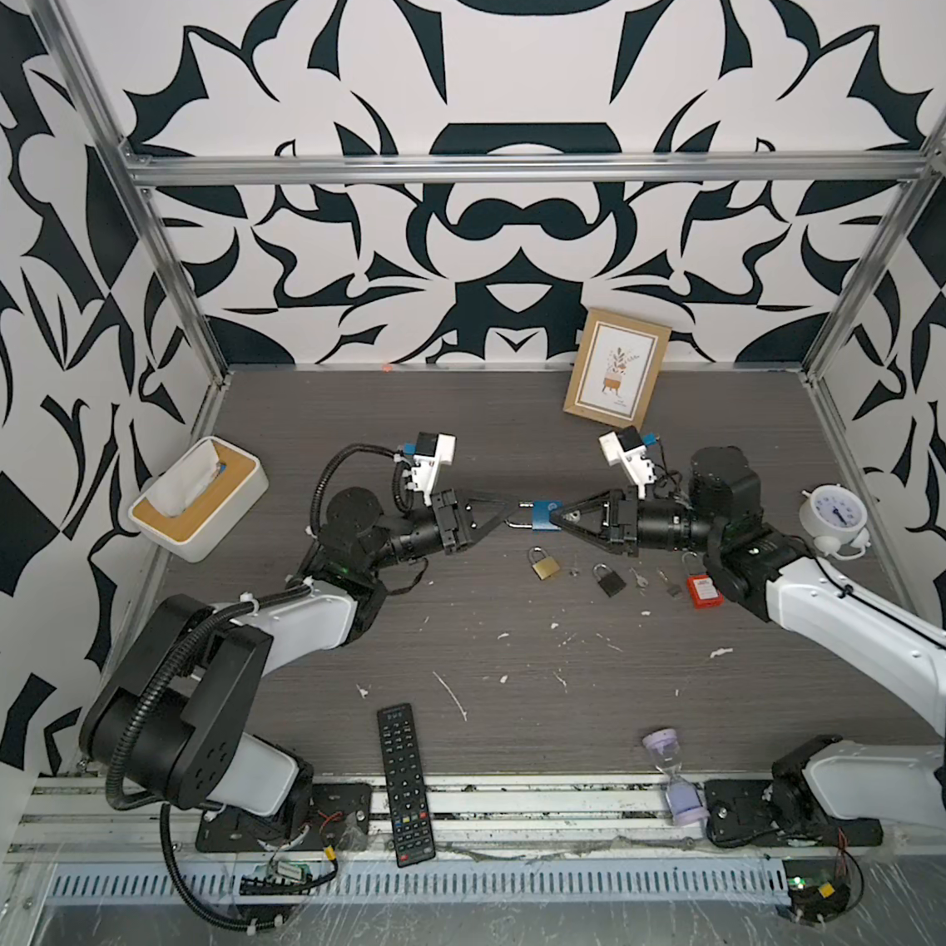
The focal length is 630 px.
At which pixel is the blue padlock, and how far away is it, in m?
(546, 515), 0.748 m
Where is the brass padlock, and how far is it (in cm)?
(547, 567), 97.5 cm
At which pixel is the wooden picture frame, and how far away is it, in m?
(617, 365), 1.117 m
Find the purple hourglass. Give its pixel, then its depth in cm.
(683, 792), 75.6 cm
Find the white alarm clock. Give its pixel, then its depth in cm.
(835, 517), 100.1 cm
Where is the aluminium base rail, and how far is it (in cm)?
(545, 814), 77.0 cm
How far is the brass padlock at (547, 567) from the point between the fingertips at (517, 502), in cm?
25.3
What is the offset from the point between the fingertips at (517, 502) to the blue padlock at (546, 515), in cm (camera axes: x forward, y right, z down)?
-1.4, 3.4, 1.3
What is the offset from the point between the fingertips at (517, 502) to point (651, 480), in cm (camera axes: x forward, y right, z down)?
-2.3, 15.7, -2.9
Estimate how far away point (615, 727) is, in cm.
82.4
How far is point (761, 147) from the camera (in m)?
0.956
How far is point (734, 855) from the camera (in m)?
0.731
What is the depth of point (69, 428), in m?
0.850
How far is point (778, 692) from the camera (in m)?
0.865
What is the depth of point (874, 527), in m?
1.075
